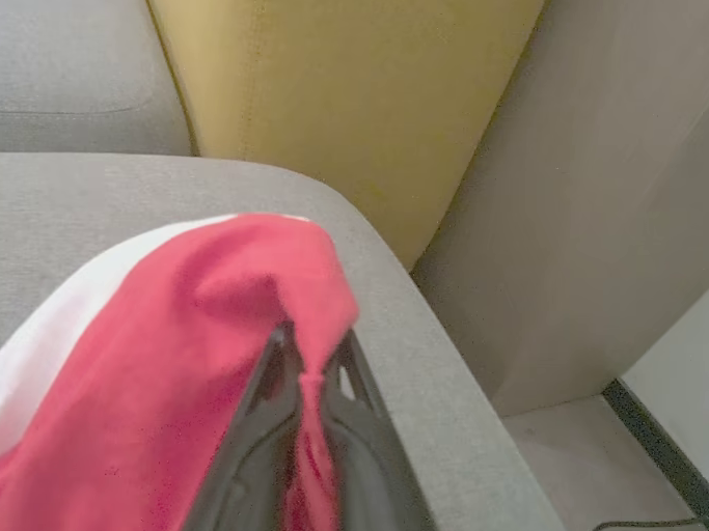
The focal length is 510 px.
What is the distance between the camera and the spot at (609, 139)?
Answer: 47 centimeters.
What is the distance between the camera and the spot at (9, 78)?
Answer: 45 centimeters.
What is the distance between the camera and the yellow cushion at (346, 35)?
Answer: 45 centimeters.
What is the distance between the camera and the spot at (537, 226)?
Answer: 55 centimeters.
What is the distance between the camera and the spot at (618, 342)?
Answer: 65 centimeters.
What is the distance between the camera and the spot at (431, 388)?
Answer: 29 centimeters.
